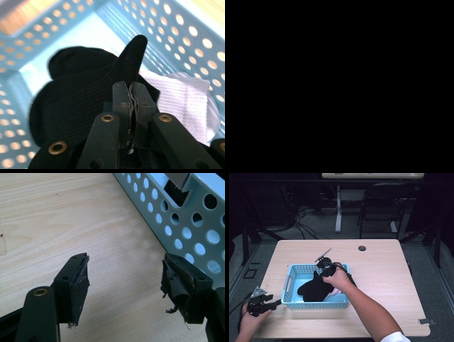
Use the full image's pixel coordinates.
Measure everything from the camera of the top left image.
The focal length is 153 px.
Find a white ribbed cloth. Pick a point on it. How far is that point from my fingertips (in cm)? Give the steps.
Where the fingertips would meet: at (126, 93), depth ~ 11.2 cm
White ribbed cloth: at (185, 102), depth ~ 14.8 cm
Forward = object depth - fingertip depth = 14.8 - 11.2 = 3.6 cm
Right of the fingertips ~ 6.1 cm
Down from the fingertips ~ 1.1 cm
Straight-line distance = sqrt(forward**2 + right**2 + down**2) = sqrt(3.6**2 + 6.1**2 + 1.1**2) = 7.2 cm
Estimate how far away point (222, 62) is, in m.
0.119
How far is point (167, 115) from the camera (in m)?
0.073
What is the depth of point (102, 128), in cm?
6.4
